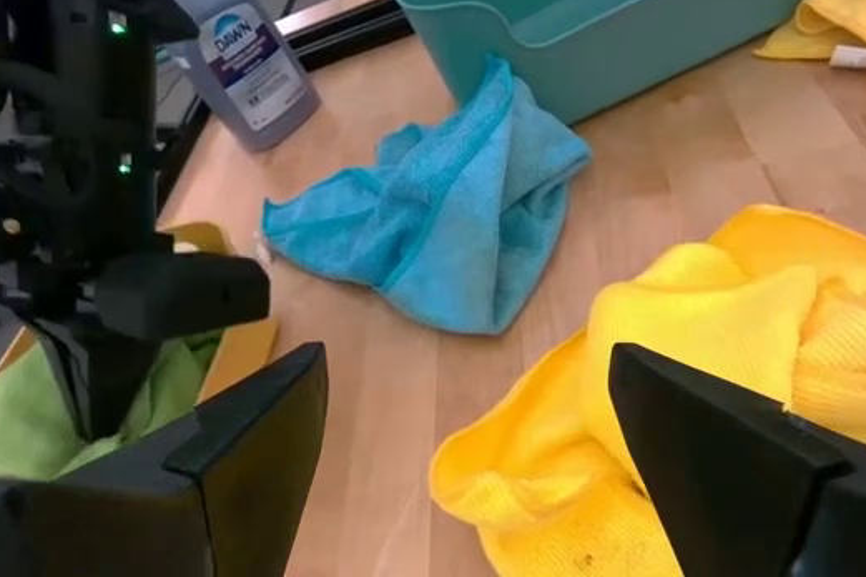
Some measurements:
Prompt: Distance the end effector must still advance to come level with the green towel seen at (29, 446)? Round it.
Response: Projected onto the approach axis, the distance from the fingertips to the green towel seen at (29, 446) comes to 12cm.

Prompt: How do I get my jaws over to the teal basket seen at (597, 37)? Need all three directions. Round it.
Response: To bring the fingertips to the teal basket seen at (597, 37), the gripper must move 9cm to the right, 9cm up and 26cm forward.

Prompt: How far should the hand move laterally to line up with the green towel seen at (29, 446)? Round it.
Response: For the fingers to line up with the green towel seen at (29, 446), the hand should shift 20cm to the left.

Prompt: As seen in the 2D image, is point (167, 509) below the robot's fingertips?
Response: Yes.

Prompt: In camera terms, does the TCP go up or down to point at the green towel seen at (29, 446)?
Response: Aiming the end effector at the green towel seen at (29, 446) requires, in the camera image, a move down.

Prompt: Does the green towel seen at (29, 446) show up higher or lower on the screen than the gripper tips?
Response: The green towel seen at (29, 446) is lower in the 2D image.

